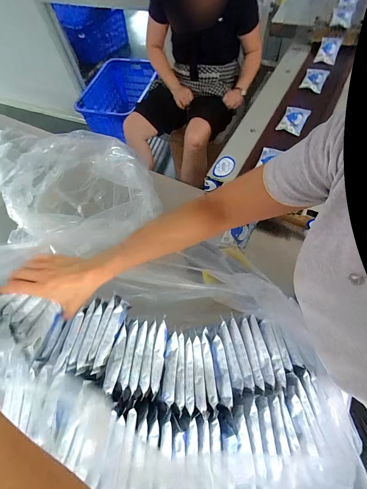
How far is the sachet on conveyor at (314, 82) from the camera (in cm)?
95.4
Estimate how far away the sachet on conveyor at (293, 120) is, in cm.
86.3
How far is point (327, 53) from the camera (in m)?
1.009
